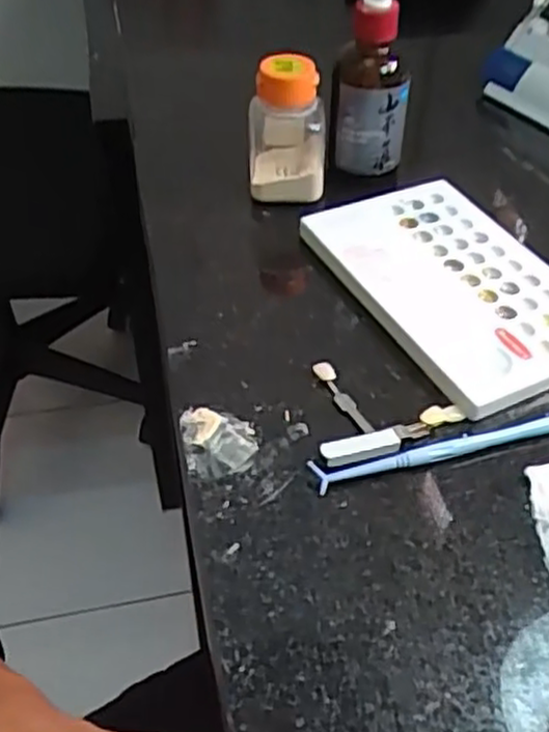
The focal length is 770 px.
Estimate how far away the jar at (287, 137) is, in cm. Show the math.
Endpoints: (287, 52), (287, 203)
True size: about 8.4 cm
Size in pixels = 203 - 52 = 151 px
Depth = focal length * true size / size in pixels = 770 * 8.4 / 151 = 42.8 cm
